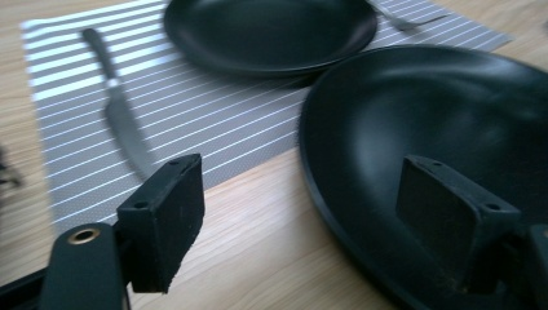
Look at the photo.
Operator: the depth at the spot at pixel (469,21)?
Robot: 329 millimetres
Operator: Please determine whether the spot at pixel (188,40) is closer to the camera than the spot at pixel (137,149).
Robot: No
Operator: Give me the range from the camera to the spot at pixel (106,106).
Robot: 220 millimetres
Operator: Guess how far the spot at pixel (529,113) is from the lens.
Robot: 201 millimetres
